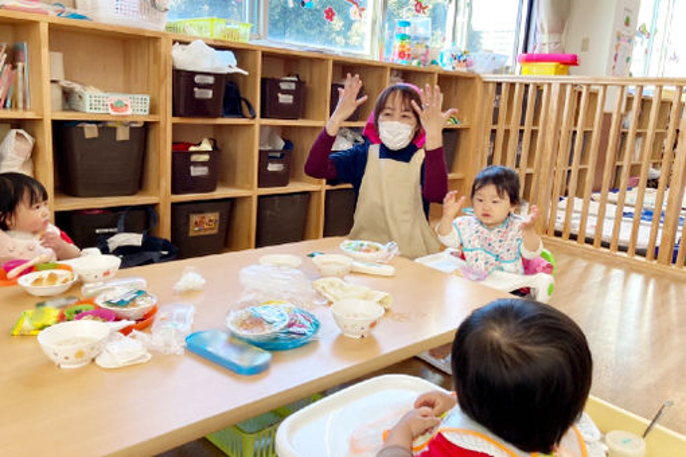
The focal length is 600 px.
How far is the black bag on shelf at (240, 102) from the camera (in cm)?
314.3
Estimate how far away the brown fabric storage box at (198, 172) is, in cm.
298.2
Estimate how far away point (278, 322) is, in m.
1.141
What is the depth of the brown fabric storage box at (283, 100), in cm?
327.3
